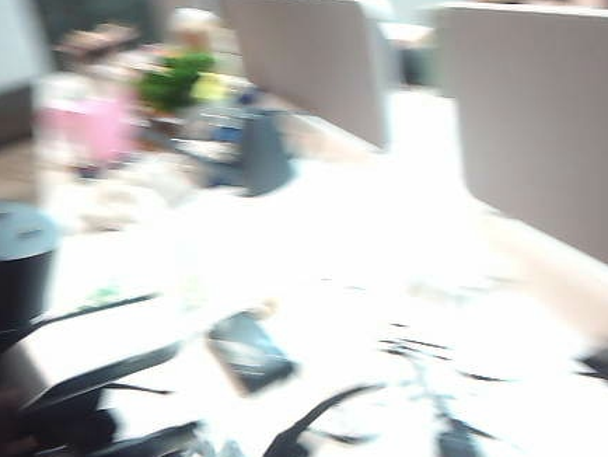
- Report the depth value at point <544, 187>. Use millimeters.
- approx. 899 millimeters
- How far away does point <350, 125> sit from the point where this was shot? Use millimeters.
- approx. 1502 millimeters
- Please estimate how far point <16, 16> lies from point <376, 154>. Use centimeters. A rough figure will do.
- approx. 343 centimeters
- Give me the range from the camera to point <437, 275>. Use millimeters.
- approx. 933 millimeters
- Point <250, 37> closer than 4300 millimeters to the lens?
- yes
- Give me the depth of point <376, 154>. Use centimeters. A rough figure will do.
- approx. 142 centimeters
